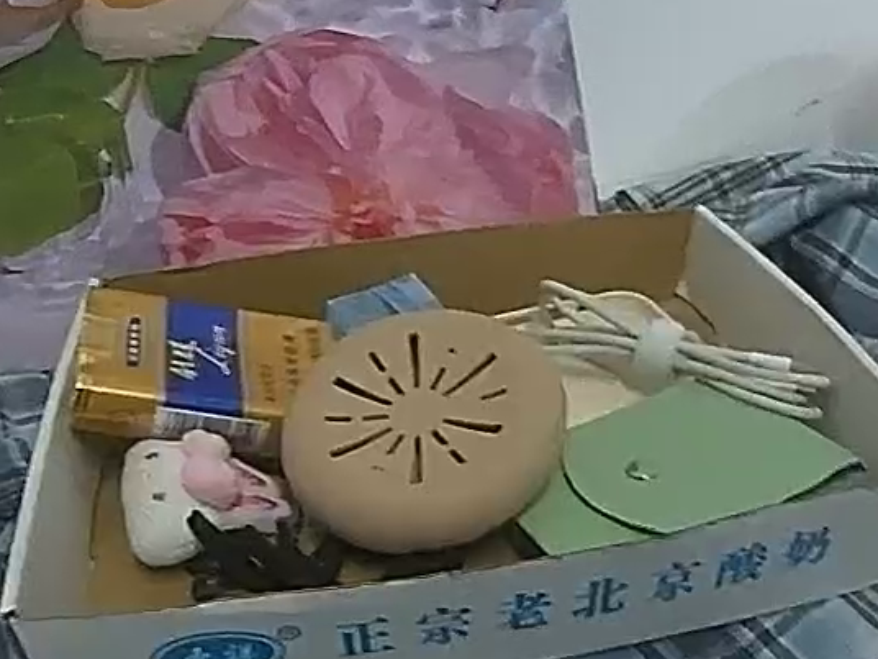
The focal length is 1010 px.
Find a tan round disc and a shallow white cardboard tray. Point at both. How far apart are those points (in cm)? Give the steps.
Tan round disc: at (426, 445), depth: about 27.4 cm
Shallow white cardboard tray: at (467, 633), depth: about 23.1 cm
Offset across the image: about 4.3 cm
Depth offset = 27.4 - 23.1 = 4.3 cm
Total distance = sqrt(offset across the image^2 + depth offset^2) = sqrt(4.3^2 + 4.3^2) = 6.1 cm
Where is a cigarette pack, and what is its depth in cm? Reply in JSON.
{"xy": [189, 371], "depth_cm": 30.6}
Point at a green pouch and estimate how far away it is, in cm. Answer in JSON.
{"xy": [680, 477], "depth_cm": 27.1}
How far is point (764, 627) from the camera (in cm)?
24.6
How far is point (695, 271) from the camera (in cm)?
38.7
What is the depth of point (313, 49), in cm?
40.2
